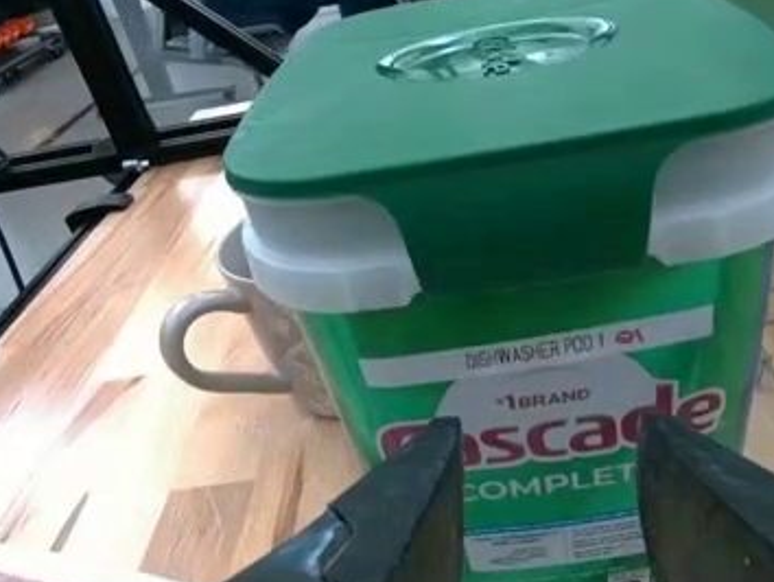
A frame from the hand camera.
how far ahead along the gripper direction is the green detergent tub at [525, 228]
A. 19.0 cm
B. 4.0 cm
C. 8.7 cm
B.
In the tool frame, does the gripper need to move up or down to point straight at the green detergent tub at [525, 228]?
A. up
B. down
A.
